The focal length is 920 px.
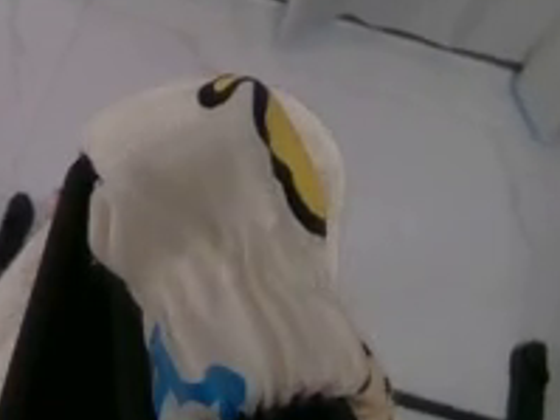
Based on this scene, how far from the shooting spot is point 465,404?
1306 mm

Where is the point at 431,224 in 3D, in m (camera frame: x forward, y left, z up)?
(1.428, -0.211, -0.020)

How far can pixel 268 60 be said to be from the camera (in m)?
1.483

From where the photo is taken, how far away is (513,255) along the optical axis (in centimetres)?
143.8

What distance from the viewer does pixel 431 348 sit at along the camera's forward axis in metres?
1.333

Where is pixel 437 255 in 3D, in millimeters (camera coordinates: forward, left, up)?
(1405, -215, -64)

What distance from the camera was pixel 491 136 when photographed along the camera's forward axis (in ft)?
5.001

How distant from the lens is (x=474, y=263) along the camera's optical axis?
1413mm

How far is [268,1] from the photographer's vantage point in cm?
154.0

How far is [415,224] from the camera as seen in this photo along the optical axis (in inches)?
55.93

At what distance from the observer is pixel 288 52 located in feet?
4.930
